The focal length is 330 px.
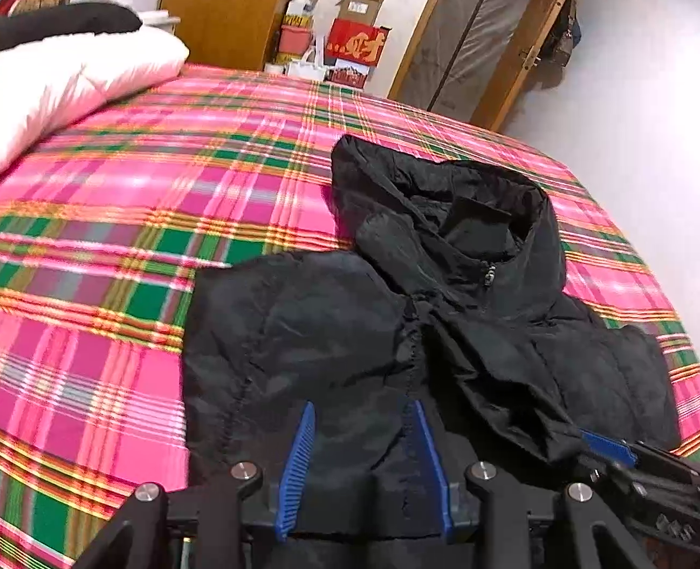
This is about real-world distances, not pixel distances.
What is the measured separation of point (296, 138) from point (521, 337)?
0.49 meters

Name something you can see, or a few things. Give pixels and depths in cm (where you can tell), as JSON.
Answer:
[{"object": "black jacket", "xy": [365, 339], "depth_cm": 18.6}, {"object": "folded sleeve", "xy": [505, 392], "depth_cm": 17.8}, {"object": "dark pillow", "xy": [42, 31]}, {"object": "white duvet", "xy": [31, 101]}, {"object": "bed", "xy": [95, 273], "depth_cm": 24.1}]

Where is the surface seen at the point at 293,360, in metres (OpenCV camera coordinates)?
(-0.030, 0.040, 0.171)

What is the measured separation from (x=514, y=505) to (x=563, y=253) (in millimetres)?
380

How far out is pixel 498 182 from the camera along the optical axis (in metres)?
0.40

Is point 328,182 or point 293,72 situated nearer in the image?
point 328,182

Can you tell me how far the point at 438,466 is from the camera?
0.07 metres

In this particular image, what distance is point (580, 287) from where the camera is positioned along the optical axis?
46.0 cm

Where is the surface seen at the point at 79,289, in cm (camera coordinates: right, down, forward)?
(-24.3, -0.3, 22.5)

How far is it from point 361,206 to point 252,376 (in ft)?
0.74

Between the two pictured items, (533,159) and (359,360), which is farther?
(533,159)

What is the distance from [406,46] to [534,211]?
8.031 ft

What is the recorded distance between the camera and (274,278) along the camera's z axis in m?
0.20

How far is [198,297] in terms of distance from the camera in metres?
0.19

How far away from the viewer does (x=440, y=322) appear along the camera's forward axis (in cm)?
20.4

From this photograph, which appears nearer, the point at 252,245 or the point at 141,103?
the point at 252,245

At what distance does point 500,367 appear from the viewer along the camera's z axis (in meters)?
0.18

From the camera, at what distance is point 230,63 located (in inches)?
66.37
